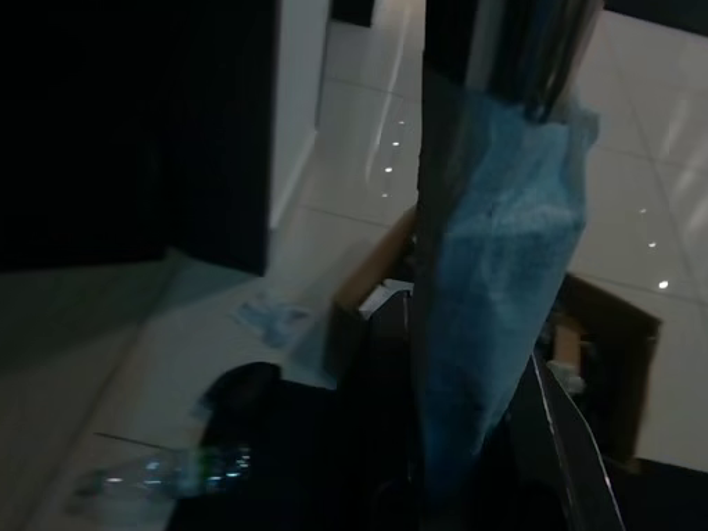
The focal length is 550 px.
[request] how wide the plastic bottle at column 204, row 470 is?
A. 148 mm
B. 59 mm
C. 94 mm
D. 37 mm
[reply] B
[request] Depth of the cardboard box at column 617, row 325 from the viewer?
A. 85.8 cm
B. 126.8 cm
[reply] A
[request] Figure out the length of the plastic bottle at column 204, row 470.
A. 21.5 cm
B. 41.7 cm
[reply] A
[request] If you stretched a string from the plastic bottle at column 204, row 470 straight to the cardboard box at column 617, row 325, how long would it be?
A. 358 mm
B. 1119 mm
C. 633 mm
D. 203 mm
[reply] C
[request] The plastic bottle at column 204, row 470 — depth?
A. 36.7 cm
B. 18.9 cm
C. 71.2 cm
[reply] C
